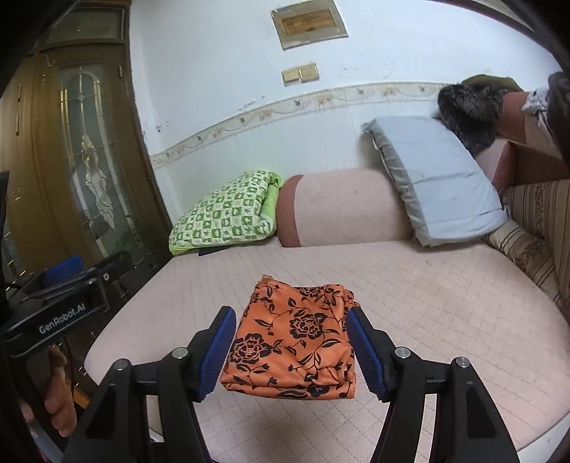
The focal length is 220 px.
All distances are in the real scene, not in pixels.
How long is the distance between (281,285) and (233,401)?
286 millimetres

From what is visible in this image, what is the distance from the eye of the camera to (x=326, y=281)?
0.573m

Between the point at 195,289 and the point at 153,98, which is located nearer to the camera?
the point at 195,289

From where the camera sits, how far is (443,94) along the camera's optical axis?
52.8 cm

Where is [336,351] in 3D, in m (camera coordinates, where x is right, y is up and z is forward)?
(0.074, -0.157, 0.305)

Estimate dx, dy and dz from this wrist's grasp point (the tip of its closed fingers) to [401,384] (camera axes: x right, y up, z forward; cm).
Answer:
(4.0, -1.3, -6.8)

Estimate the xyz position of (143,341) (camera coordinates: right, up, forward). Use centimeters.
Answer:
(-40.2, -25.5, 46.8)

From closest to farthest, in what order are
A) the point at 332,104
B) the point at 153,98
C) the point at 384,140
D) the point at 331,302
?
the point at 331,302, the point at 384,140, the point at 332,104, the point at 153,98

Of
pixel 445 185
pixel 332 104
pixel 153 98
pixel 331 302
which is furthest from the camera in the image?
pixel 153 98

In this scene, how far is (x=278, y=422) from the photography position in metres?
0.257

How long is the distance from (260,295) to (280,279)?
0.498ft

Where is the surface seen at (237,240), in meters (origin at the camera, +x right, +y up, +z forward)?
(-0.198, 0.032, 0.824)

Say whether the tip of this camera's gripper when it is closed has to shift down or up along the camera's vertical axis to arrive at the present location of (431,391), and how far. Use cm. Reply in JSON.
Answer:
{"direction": "down", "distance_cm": 2.3}

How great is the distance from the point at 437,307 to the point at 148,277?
54.12 inches

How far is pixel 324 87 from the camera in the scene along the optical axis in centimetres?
77.5

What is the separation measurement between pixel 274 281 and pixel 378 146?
62.9 cm

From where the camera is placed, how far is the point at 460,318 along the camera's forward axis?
0.335 metres

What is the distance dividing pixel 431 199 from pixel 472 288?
0.281 m

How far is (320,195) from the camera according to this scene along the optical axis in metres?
0.772

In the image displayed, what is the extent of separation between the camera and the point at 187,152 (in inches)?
43.25

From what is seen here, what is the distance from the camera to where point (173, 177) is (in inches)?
47.49

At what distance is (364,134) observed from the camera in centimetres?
83.7

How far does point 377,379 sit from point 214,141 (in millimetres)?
1232

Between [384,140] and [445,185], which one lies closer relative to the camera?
[445,185]

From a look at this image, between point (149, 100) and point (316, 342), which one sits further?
point (149, 100)

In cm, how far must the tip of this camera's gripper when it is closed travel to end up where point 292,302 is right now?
34.3

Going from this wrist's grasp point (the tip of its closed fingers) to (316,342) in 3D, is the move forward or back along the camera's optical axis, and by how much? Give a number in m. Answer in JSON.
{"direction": "forward", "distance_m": 0.208}
